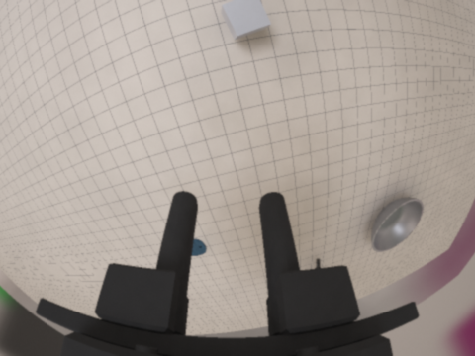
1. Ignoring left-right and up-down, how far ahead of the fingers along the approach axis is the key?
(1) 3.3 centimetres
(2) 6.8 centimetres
2
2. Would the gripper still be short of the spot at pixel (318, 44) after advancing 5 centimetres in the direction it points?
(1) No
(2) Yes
2
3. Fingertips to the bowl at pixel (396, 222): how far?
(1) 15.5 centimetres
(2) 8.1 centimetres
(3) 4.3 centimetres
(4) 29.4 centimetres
4
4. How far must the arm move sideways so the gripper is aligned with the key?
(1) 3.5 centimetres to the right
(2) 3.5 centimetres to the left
2
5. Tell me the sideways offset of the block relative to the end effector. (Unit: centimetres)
1.0 centimetres to the right.
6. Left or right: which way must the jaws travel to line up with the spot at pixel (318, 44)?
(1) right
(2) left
1
